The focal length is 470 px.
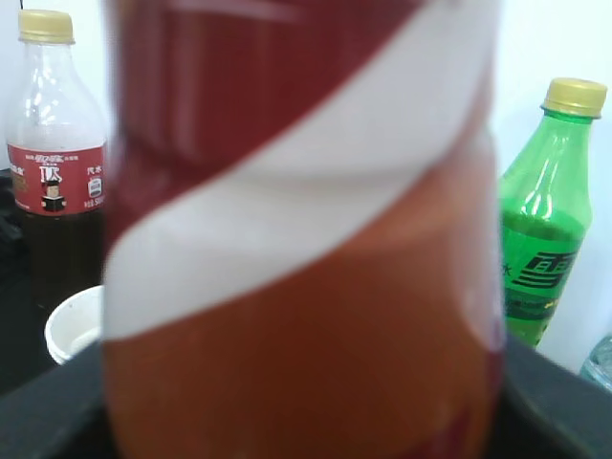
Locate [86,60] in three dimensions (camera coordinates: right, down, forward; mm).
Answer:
(-227, -155, 485)

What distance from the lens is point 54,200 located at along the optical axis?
31.2 cm

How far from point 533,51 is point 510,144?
2.55 inches

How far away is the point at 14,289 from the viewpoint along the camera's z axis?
347 millimetres

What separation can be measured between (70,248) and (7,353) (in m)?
0.075

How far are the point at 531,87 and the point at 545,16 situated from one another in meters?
0.046

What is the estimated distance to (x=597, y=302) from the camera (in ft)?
1.128

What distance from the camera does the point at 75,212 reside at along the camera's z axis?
0.320 metres

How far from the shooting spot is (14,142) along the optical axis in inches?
11.70

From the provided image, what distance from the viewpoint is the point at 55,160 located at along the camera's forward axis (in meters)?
0.301

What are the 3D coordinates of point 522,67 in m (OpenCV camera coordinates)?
(0.149, -0.100, 0.328)

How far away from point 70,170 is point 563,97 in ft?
0.985

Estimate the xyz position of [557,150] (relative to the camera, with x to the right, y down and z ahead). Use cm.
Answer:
(13.8, -3.4, 26.2)

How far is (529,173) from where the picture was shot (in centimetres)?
27.1

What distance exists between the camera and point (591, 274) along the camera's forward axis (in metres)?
0.344

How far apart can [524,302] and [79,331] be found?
23.8 cm

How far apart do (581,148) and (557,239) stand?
53 mm

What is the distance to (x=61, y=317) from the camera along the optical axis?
0.228m
